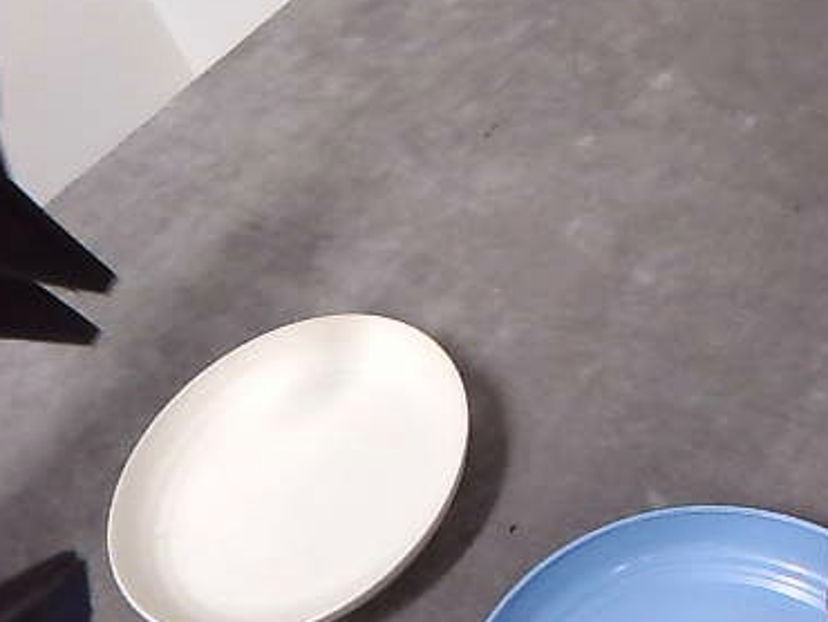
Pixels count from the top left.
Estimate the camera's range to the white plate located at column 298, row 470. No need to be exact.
approximately 21 inches

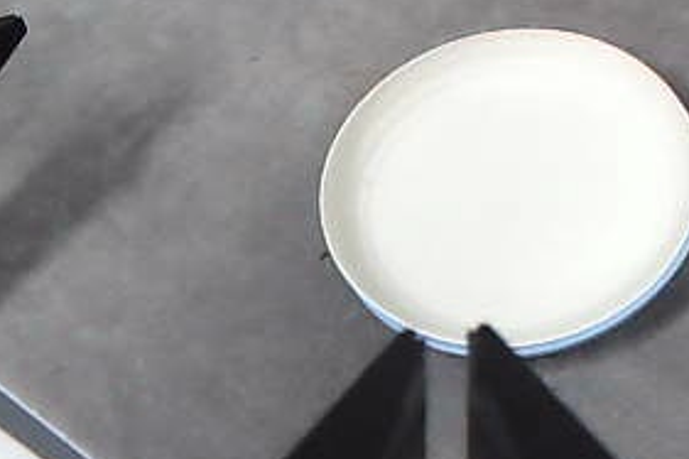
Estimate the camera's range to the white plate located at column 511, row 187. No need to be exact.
approximately 23 inches

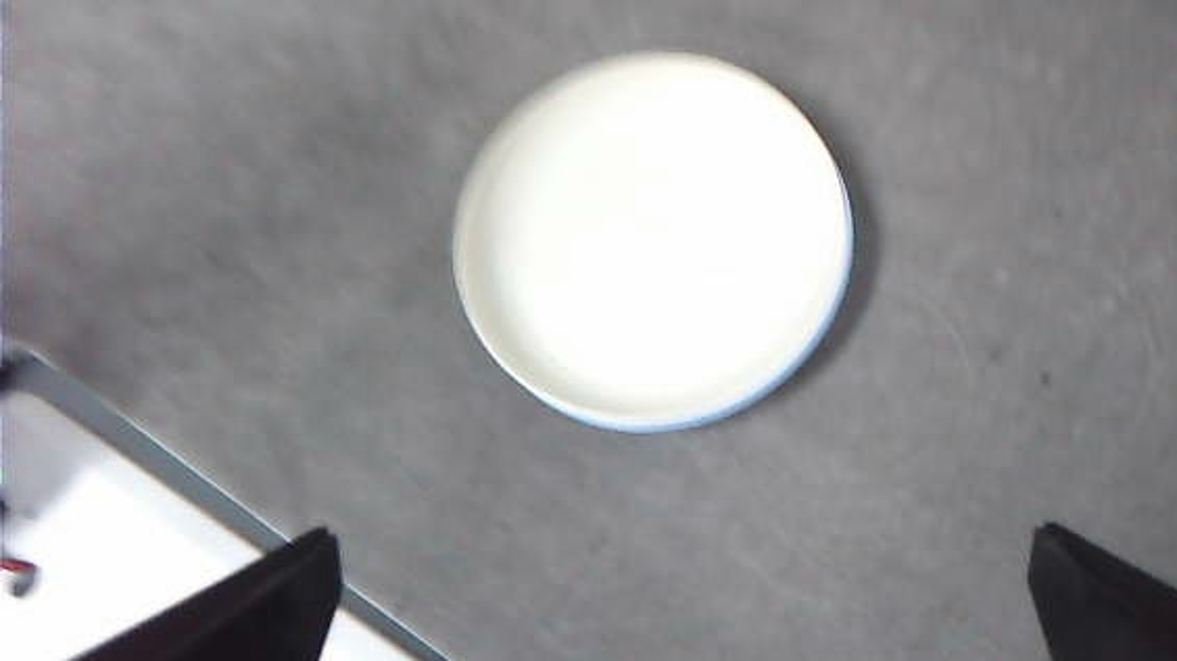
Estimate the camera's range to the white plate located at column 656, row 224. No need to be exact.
approximately 20 inches

